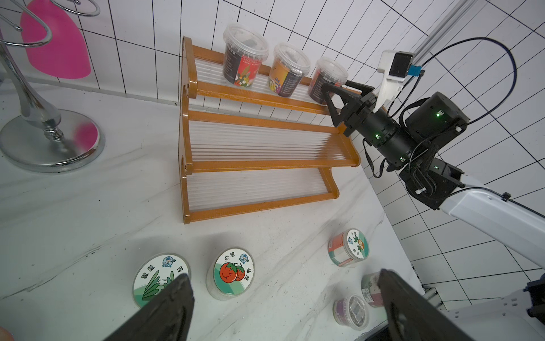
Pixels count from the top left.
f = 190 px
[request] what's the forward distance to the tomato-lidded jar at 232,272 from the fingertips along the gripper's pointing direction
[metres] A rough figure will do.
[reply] 0.18
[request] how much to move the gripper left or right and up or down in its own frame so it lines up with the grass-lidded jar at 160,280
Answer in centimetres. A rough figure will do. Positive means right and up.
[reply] [-19, -19]
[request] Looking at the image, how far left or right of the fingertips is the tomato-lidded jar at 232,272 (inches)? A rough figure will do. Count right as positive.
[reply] -4
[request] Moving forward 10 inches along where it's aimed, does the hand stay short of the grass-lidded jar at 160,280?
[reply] Nope.
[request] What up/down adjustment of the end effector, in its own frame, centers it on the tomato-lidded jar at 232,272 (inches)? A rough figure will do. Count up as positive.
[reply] -9
